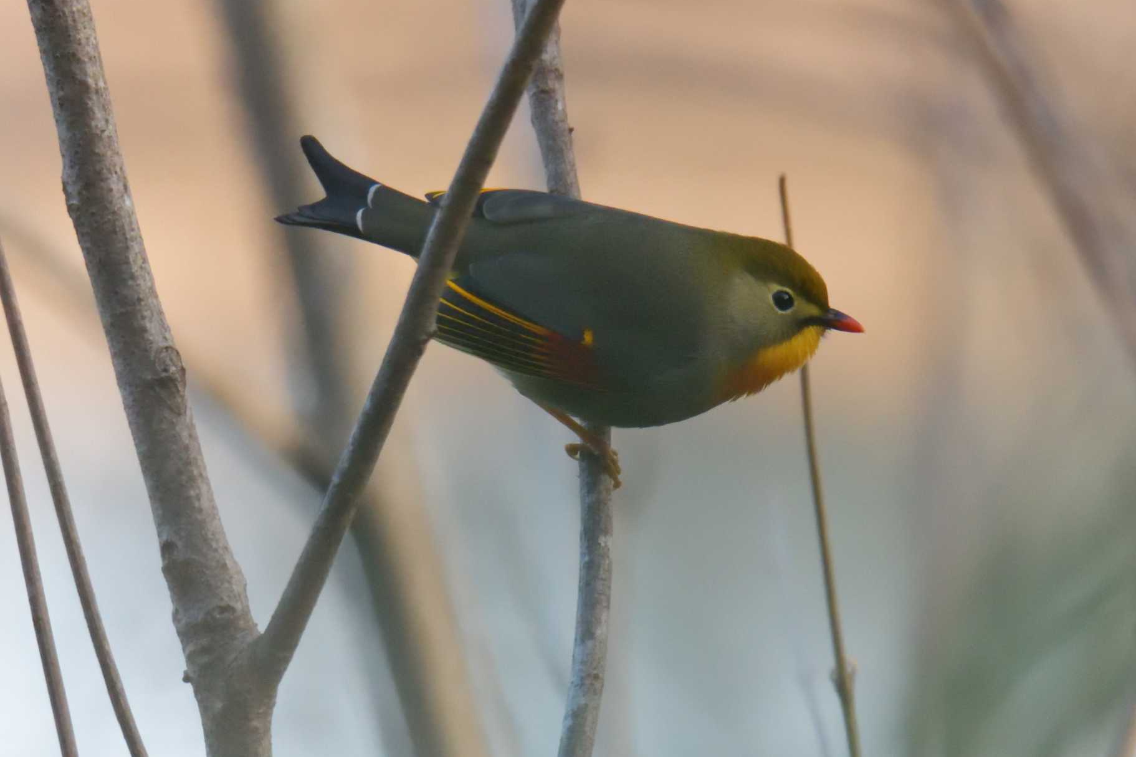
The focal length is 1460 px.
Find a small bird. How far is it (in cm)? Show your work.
Location: (597, 299)
Opposite edges: (276, 218), (863, 330)
Size in pixels = sqrt((863 - 276)^2 + (330 - 218)^2) = 598 px
True size: about 13.5 cm
Distance = focal length * true size / size in pixels = 1460 * 13.5 / 598 = 33.0 cm
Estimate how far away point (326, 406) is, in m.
0.36
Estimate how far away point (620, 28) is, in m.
0.40
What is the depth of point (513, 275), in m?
0.32
